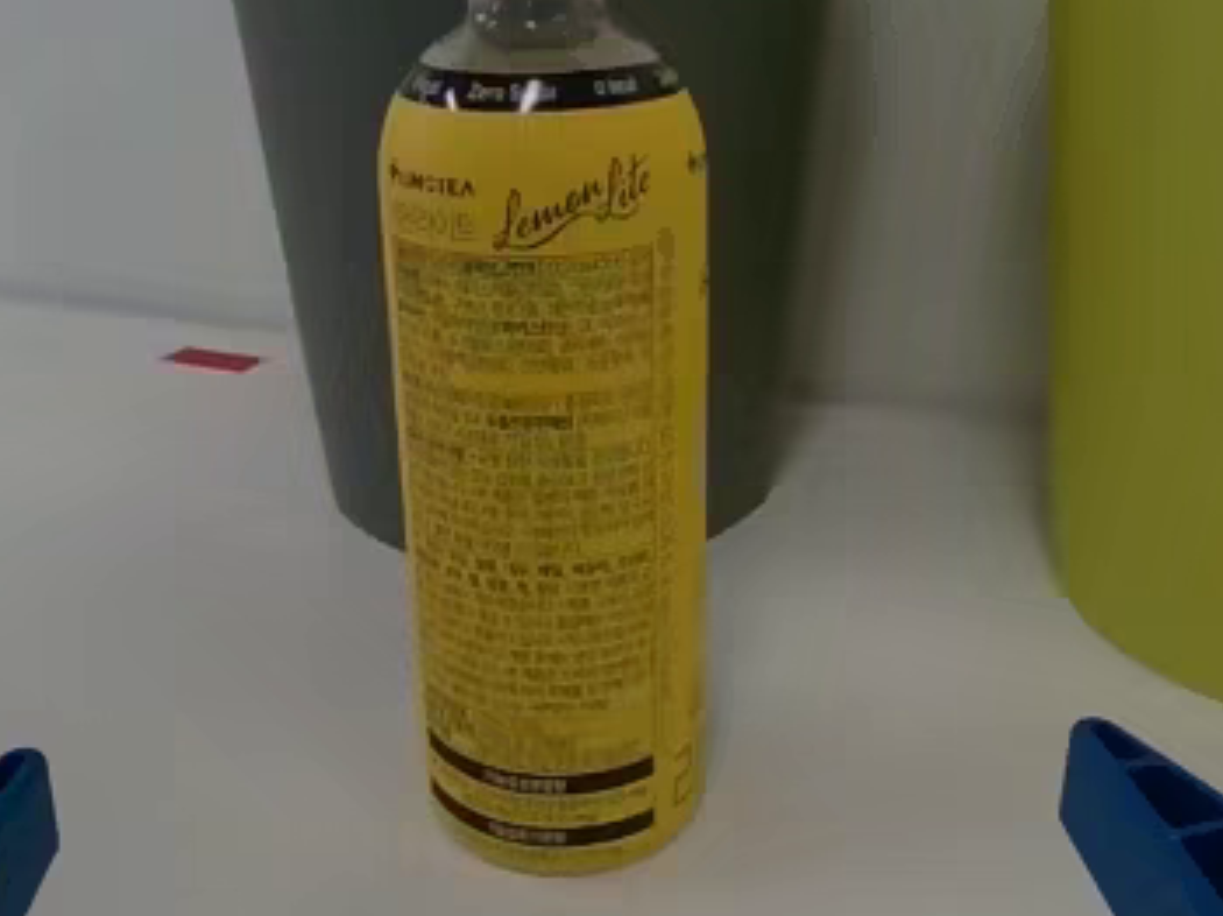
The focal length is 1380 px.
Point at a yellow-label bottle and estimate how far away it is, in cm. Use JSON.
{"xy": [546, 208], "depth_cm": 23.7}
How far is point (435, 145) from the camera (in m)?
0.24
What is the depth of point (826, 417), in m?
0.53
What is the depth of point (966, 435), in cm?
51.4
